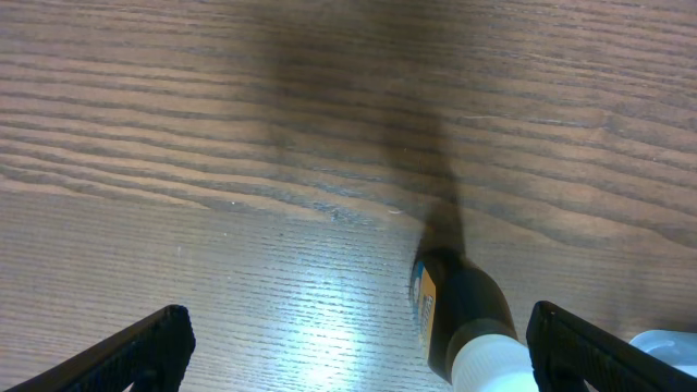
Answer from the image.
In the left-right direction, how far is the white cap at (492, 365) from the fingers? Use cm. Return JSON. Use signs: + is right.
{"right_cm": 4.4}
